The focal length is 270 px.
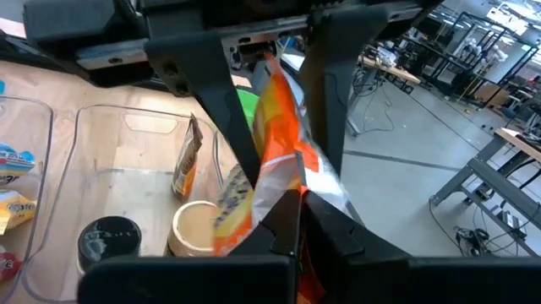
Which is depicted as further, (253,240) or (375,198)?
(375,198)

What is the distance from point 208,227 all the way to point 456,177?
8.814ft

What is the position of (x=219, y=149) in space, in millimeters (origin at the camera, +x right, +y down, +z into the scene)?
(-105, -9, 545)

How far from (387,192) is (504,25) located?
4755 millimetres

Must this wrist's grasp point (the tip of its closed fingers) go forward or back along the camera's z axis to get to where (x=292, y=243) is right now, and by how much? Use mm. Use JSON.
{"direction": "back", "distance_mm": 46}

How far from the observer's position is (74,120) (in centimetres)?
45.8

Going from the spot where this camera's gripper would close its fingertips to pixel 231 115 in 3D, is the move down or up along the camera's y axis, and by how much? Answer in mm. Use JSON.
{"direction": "up", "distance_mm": 35}

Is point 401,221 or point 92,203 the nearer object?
point 92,203

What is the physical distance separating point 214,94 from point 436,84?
6.417 m

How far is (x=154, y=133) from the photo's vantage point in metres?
0.507

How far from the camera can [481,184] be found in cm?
244.9

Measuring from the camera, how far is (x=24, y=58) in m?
0.508

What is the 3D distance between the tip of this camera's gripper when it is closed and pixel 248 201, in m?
0.036

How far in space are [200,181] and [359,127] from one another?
2931mm

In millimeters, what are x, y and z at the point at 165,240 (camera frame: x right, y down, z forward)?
(-140, 113, 356)

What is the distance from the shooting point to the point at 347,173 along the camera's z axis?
91.49 inches

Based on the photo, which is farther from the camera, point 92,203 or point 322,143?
point 92,203

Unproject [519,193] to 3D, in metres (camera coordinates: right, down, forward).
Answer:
(1.750, 0.285, 1.914)

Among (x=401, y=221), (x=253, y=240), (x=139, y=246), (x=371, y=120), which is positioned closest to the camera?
(x=253, y=240)

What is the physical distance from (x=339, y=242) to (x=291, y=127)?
2.60 inches

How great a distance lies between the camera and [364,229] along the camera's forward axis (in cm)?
7.0

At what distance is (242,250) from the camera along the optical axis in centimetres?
6.0

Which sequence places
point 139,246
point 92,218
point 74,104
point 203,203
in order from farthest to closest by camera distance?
point 74,104 → point 92,218 → point 203,203 → point 139,246

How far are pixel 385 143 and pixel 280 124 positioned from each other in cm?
320.5

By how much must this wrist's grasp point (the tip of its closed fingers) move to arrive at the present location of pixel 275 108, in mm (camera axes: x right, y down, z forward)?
(-9, -40, 19)

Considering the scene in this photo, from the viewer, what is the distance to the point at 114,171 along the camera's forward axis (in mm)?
409

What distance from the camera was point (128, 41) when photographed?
110 mm
